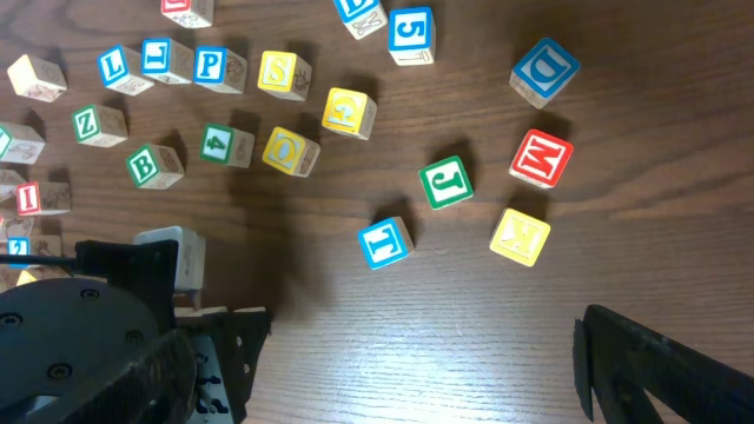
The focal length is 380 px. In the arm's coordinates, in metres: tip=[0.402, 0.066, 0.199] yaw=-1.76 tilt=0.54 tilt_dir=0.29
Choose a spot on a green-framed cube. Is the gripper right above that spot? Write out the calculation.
Green-framed cube: at (443, 177)
Where the gripper would land: (445, 267)
Gap right in the picture ≈ 0.002 m
Gap up in the picture ≈ 0.065 m
Picture right, in the arm's axes = (cos(yaw), sin(yaw)) = (cos(-1.76), sin(-1.76)) = (-0.188, -0.982)
Picture up, in the arm's axes = (-sin(yaw), cos(yaw)) = (0.982, -0.188)
Move = gap right × picture right + gap up × picture up = 0.002 × (-0.188, -0.982) + 0.065 × (0.982, -0.188) = (0.063, -0.014) m
Goal = tip + move = (0.402, 0.066) + (0.063, -0.014) = (0.465, 0.052) m
Distance to move = √(0.063² + (-0.014)²) = 0.065 m
Lined up (within 0.02 m)? 0.065 ≥ 0.02, so no
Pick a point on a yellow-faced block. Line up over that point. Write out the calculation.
Yellow-faced block: at (522, 231)
Where the gripper would land: (445, 267)
Gap right in the picture ≈ 0.053 m
Gap up in the picture ≈ 0.028 m
Picture right, in the arm's axes = (cos(yaw), sin(yaw)) = (cos(-1.76), sin(-1.76)) = (-0.188, -0.982)
Picture up, in the arm's axes = (-sin(yaw), cos(yaw)) = (0.982, -0.188)
Move = gap right × picture right + gap up × picture up = 0.053 × (-0.188, -0.982) + 0.028 × (0.982, -0.188) = (0.018, -0.057) m
Goal = tip + move = (0.402, 0.066) + (0.018, -0.057) = (0.420, 0.009) m
Distance to move = √(0.018² + (-0.057)²) = 0.060 m
Lined up already (within 0.02 m)? 0.060 ≥ 0.02, so no
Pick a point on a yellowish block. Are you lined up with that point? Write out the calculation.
Yellowish block: at (291, 151)
Where the gripper would land: (445, 267)
Gap right in the picture ≈ -0.114 m
Gap up in the picture ≈ 0.089 m
Picture right, in the arm's axes = (cos(yaw), sin(yaw)) = (cos(-1.76), sin(-1.76)) = (-0.188, -0.982)
Picture up, in the arm's axes = (-sin(yaw), cos(yaw)) = (0.982, -0.188)
Move = gap right × picture right + gap up × picture up = -0.114 × (-0.188, -0.982) + 0.089 × (0.982, -0.188) = (0.109, 0.095) m
Goal = tip + move = (0.402, 0.066) + (0.109, 0.095) = (0.511, 0.161) m
Distance to move = √(0.109² + 0.095²) = 0.145 m
Lined up (within 0.02 m)? 0.145 ≥ 0.02, so no
